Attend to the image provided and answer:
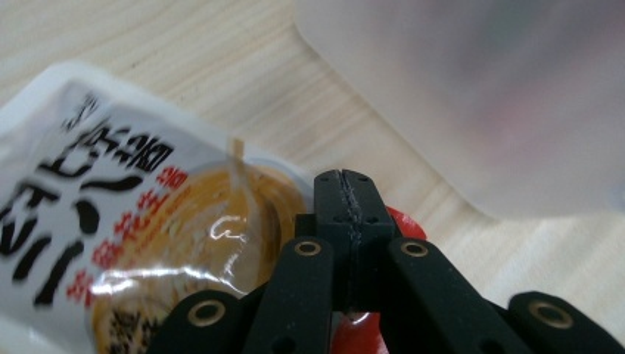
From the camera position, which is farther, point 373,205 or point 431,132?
point 431,132

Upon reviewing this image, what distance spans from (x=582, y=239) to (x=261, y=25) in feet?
0.526

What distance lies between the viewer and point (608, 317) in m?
0.116

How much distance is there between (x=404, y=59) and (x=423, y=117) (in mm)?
28

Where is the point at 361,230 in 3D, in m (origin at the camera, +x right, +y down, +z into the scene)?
(0.012, 0.013, 0.078)

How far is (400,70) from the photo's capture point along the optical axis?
5.38 inches

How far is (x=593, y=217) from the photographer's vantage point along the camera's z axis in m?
0.127

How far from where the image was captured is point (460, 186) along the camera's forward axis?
0.400ft

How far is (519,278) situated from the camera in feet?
0.388

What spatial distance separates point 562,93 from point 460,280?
7.6cm

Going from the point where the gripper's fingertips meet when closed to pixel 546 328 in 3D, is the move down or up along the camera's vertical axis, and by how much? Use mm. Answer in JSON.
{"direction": "down", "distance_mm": 18}

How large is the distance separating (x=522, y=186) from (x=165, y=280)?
13.0cm

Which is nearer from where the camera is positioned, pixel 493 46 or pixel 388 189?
pixel 493 46

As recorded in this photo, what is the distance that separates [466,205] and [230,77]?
11.0 cm

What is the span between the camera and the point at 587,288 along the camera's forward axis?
119 millimetres

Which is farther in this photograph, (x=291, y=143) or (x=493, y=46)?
(x=291, y=143)

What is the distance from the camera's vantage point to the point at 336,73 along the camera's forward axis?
139mm

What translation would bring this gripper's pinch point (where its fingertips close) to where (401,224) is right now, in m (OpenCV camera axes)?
(0.023, 0.010, 0.003)

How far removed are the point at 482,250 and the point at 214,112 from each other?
4.63 inches

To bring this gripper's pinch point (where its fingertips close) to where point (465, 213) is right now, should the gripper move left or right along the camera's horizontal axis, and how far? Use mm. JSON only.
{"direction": "right", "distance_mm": 50}

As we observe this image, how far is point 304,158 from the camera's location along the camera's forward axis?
126mm

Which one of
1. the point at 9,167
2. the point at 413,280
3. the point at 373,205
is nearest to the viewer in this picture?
the point at 413,280

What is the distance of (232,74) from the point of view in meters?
0.136

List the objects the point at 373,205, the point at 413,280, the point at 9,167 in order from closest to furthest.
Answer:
the point at 413,280 < the point at 373,205 < the point at 9,167

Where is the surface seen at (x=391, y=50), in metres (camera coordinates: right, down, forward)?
(0.034, -0.055, 0.138)

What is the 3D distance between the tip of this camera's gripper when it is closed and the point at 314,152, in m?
0.024

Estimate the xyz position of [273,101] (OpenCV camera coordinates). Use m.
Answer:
(-0.016, -0.032, 0.133)
